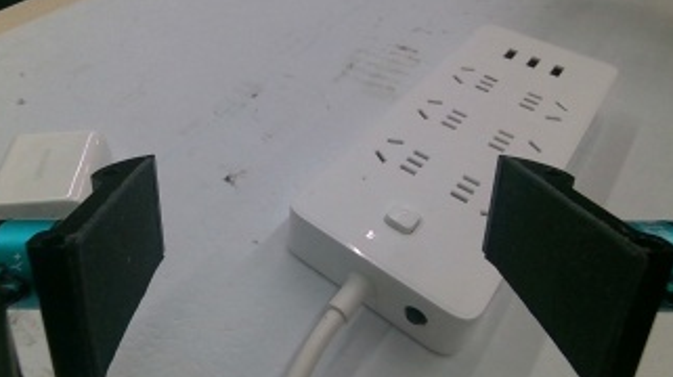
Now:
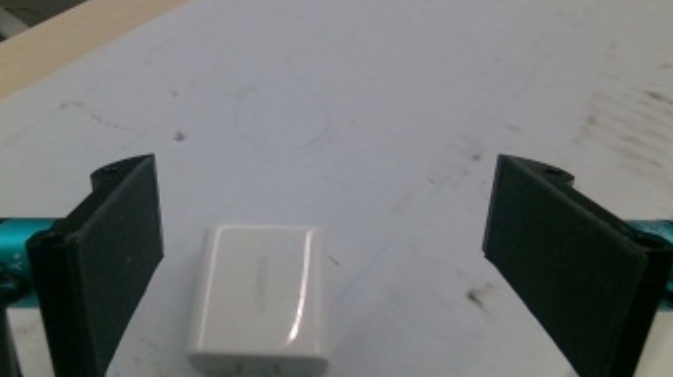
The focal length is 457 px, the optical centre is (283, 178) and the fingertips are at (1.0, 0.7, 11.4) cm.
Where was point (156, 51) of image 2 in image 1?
[12, 48]
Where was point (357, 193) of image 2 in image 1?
[155, 125]
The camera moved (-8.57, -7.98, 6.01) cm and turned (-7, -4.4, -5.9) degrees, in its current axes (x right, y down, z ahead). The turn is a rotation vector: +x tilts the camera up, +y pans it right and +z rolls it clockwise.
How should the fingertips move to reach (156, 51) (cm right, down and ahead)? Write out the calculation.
In image 1: (12, 48)
Lens distortion: small
With the camera's turn undone = (12, 48) rotated by (7, 4.4, 5.9) degrees = (64, -34)
Shift in x = 64 - 156 = -92 px
Pixels from centre = 64 - 283 = -219 px
Depth = (focal length × move right - pixels from centre × move ahead) / shift = (457 × (-8.57) - (-219) × 6.01) / (-92) = (-3916.49 - (-1316.19)) / (-92) = -2600.3 / (-92) = 28.3 cm
Right of the camera = (x - centre x) × depth / focal length = (156 - 283) × 28.3 / 457 = -7.9 cm
Down from the camera = (y - centre y) × depth / focal length = (51 - 178) × 28.3 / 457 = -7.9 cm
From the fingertips = (right, down, depth) - fingertips = (-7.9, -7.9, 28.3) - (1.0, 0.7, 11.4) = (-8.9, -8.6, 16.9) cm
If I closed now, would that point be between the fingertips? no
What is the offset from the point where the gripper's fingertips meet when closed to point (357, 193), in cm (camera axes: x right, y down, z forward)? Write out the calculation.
In image 1: (155, 125)
Lens distortion: small
With the camera's turn undone = (155, 125) rotated by (7, 4.4, 5.9) degrees = (199, 58)
Shift in x = 199 - 357 = -158 px
Pixels from centre = 199 - 283 = -84 px
Depth = (focal length × move right - pixels from centre × move ahead) / shift = (457 × (-8.57) - (-84) × 6.01) / (-158) = (-3916.49 - (-504.84)) / (-158) = -3411.65 / (-158) = 21.6 cm
Right of the camera = (x - centre x) × depth / focal length = (357 - 283) × 21.6 / 457 = 3.5 cm
Down from the camera = (y - centre y) × depth / focal length = (193 - 178) × 21.6 / 457 = 0.7 cm
From the fingertips = (right, down, depth) - fingertips = (3.5, 0.7, 21.6) - (1.0, 0.7, 11.4) = (2.5, 0.0, 10.2) cm
If I closed now, would that point be between the fingertips? no
